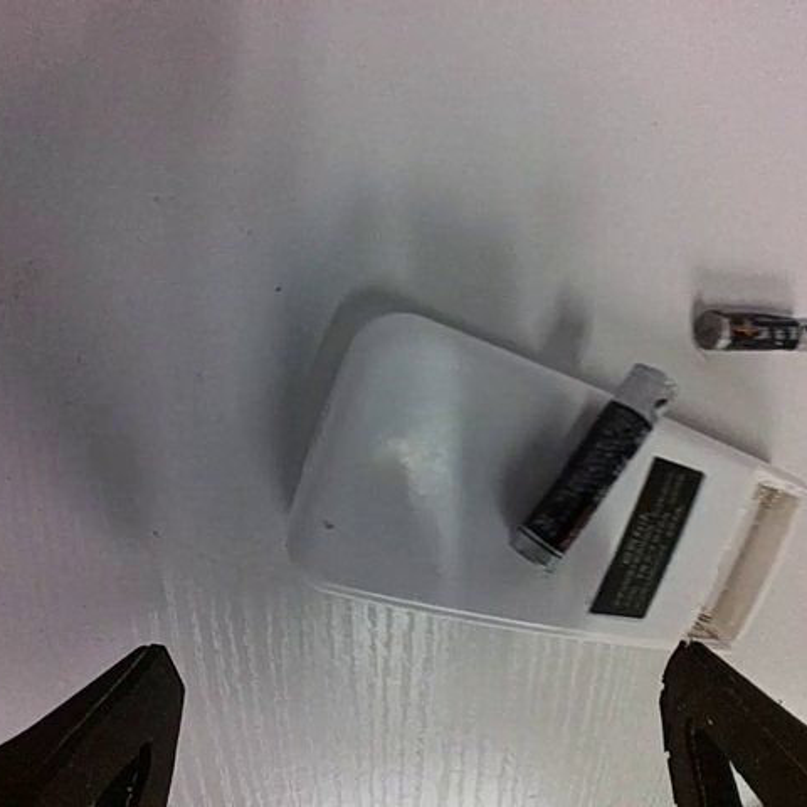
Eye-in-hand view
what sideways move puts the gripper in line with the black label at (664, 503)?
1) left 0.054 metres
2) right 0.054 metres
2) right 0.054 metres
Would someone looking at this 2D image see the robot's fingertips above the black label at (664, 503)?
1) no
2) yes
1) no
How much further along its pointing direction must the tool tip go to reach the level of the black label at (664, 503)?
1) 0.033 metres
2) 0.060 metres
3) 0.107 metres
1) 0.033 metres
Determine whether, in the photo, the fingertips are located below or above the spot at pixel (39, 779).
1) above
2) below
1) above
